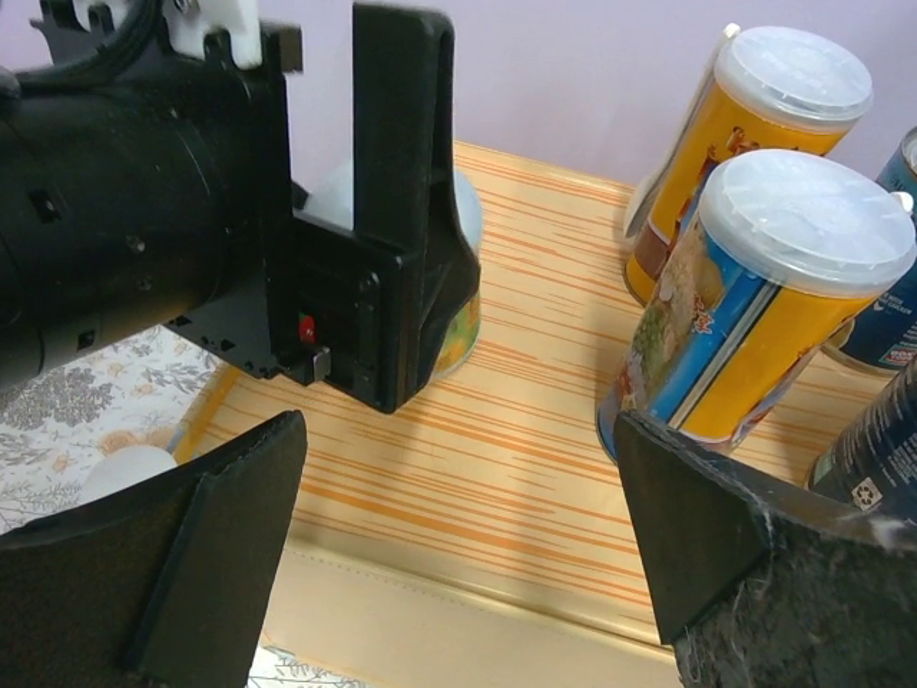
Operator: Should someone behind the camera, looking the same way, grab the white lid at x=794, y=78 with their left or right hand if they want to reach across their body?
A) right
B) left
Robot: B)
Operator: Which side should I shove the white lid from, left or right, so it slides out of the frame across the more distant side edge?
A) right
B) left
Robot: A)
